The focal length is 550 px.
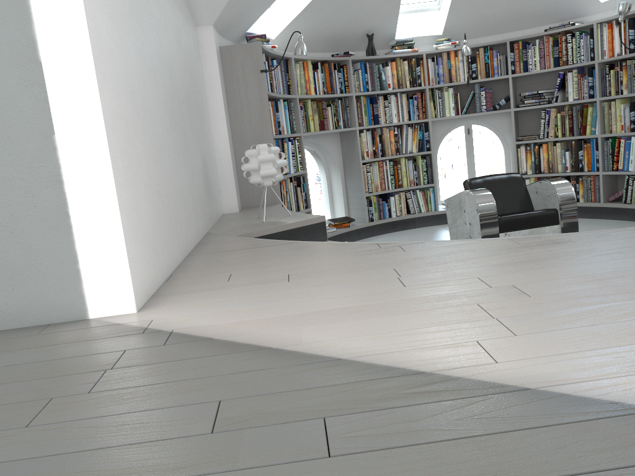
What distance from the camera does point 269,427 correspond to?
1.03 meters

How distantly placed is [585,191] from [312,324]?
5371 millimetres

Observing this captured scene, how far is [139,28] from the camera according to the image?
2438 mm

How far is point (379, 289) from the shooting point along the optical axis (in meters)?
1.83

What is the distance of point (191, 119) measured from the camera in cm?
353

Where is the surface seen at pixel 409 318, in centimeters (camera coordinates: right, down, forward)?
(25, 27, 152)

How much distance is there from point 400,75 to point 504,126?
1.44 meters

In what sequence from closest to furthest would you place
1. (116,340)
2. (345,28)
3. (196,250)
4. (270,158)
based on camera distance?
1. (116,340)
2. (196,250)
3. (270,158)
4. (345,28)

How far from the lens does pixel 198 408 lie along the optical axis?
1.13 m

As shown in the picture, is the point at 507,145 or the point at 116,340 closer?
the point at 116,340

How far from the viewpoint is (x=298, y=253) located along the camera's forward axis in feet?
8.45

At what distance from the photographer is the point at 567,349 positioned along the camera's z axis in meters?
1.21

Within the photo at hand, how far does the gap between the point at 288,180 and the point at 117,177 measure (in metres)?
3.51

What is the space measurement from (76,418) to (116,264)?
0.78m

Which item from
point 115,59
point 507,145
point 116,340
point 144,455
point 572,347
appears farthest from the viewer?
point 507,145

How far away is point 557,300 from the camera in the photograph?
5.00 feet

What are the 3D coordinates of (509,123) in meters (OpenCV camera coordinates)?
(2.32, -1.19, 6.65)

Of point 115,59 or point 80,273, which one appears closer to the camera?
point 80,273

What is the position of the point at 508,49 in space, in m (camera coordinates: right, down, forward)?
(2.15, -1.94, 6.18)

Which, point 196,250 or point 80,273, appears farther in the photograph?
point 196,250

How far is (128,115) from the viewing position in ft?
6.87

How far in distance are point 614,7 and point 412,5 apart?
2132mm

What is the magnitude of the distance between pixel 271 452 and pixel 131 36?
1.92 m
